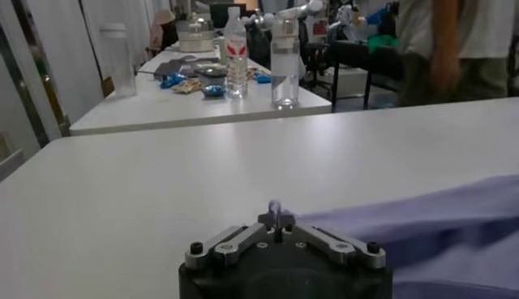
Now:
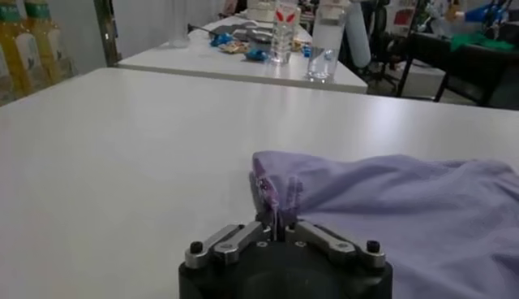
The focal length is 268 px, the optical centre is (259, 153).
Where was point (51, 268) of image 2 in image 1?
out of view
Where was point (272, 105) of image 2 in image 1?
[259, 144]
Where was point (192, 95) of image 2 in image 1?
[175, 151]
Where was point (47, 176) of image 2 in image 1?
out of view
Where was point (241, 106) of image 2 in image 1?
[231, 152]
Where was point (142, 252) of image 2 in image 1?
out of view
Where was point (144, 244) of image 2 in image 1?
out of view
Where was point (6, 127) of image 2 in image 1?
out of view
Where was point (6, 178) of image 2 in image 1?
out of view
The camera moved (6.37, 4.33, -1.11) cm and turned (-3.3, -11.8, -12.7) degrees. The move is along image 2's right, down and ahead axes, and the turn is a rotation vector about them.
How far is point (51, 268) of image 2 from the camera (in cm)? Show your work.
In image 1: out of view, so can't triangulate
Depth: about 15.9 cm
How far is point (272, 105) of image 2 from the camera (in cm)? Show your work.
In image 1: (259, 144)
Lens distortion: small
Corrected for the turn = (259, 144) rotated by (3.3, 11.8, 12.7) degrees = (318, 135)
Disparity in x = 318 - 272 = 46 px
Pixels from centre = 318 - 259 = 59 px
Depth = (focal length * move right - pixels from centre * move ahead) / disparity = (268 * 6.37 - 59 * (-1.11)) / 46 = (1707.16 - (-65.49)) / 46 = 1772.65 / 46 = 38.5 cm
